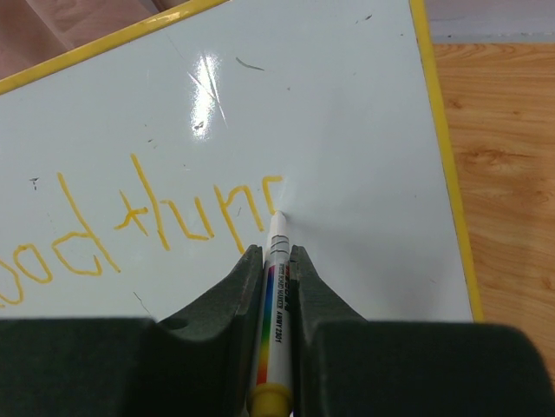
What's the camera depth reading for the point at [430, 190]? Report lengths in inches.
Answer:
The depth is 7.6 in.
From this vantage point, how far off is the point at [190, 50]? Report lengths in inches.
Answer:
Around 6.9 in.
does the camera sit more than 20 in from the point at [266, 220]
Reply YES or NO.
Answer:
NO
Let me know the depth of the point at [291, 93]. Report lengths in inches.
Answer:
Roughly 7.1 in.
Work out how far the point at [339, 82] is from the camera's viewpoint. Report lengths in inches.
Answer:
Roughly 6.9 in.
